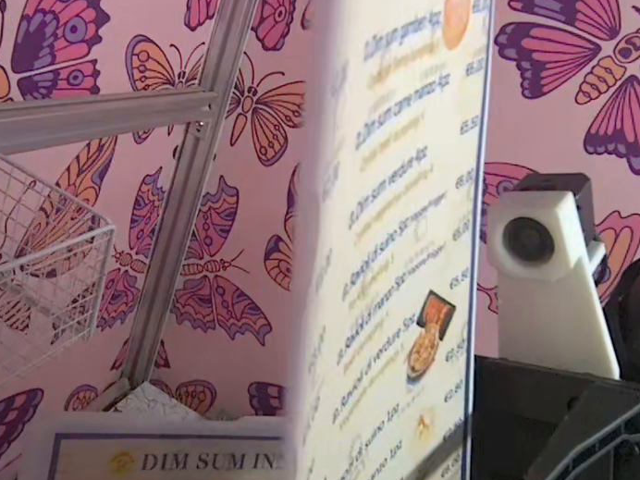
[INFO] pixel (328, 14) depth estimate (mm): 79
[INFO] depth at pixel (72, 381) (mm): 769
[INFO] less depth (pixel (23, 362) vs pixel (180, 162)): pixel (23, 362)
[INFO] straight-line distance pixel (328, 14) to pixel (180, 162) (mm): 755
[INFO] camera range to pixel (559, 152) (mm): 700
